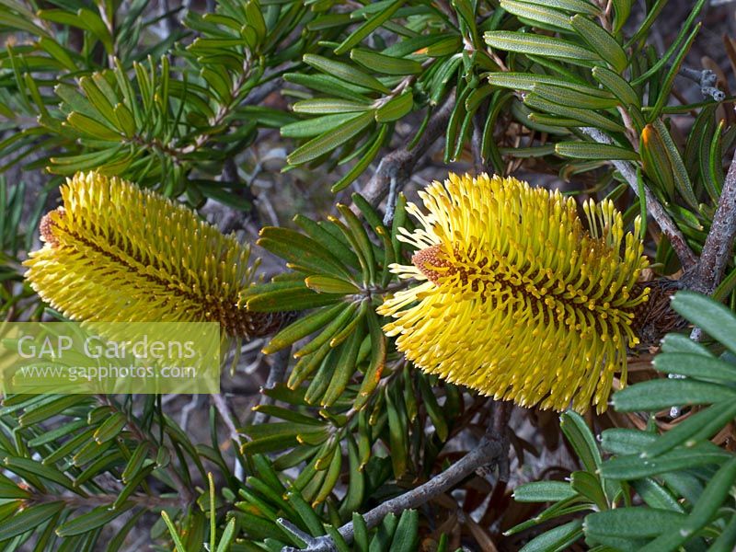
If I drew a straight line from the banksia flower spike near (x=518, y=292) to the twig near (x=650, y=204), how long would it be? Measure in centimeters. Digits only.
Answer: 7.9
How far away does the twig near (x=650, y=204) sit from the point where this was shot? Measure in centimeters. Digits only.
Answer: 43.3
Please verify whether the lens is less than 30 centimetres from the green leaf near (x=540, y=80).
Answer: no
